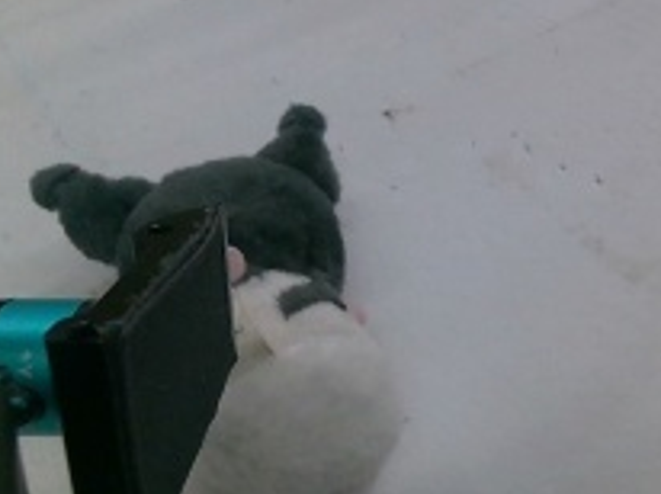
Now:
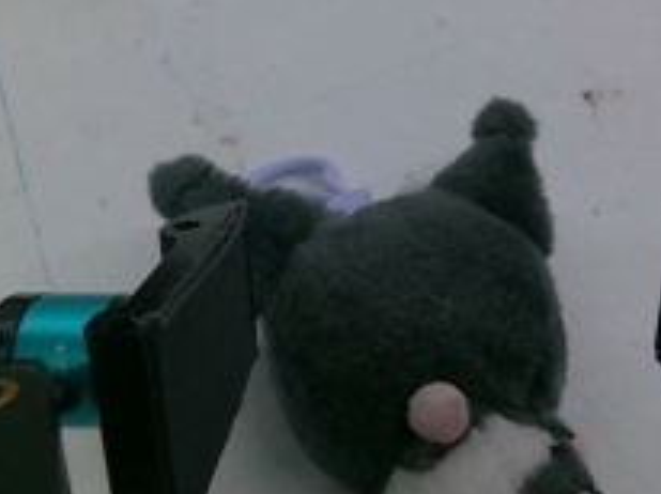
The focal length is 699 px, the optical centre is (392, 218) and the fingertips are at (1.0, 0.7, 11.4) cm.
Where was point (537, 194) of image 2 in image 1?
[325, 160]
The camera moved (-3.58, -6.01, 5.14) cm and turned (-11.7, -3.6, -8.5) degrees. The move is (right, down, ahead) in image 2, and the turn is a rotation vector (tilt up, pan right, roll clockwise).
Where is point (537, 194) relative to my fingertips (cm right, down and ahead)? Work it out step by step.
In image 1: (325, 160)
Lens distortion: small
Corrected for the turn = (325, 160) rotated by (11.7, 3.6, 8.5) degrees = (388, 6)
Shift in y = 6 - 194 = -188 px
Pixels from centre = 6 - 218 = -212 px
Depth = (focal length * move down - pixels from centre * move ahead) / shift = (699 * (-6.01) - (-212) * 5.14) / (-188) = (-4200.99 - (-1089.68)) / (-188) = -3111.31 / (-188) = 16.5 cm
Right of the camera = (x - centre x) * depth / focal length = (537 - 392) * 16.5 / 699 = 3.4 cm
Down from the camera = (y - centre y) * depth / focal length = (194 - 218) * 16.5 / 699 = -0.6 cm
Offset = (right, down, depth) - fingertips = (3.4, -0.6, 16.5) - (1.0, 0.7, 11.4) = (2.4, -1.3, 5.1) cm
If I closed now, would that point be between the fingertips? no
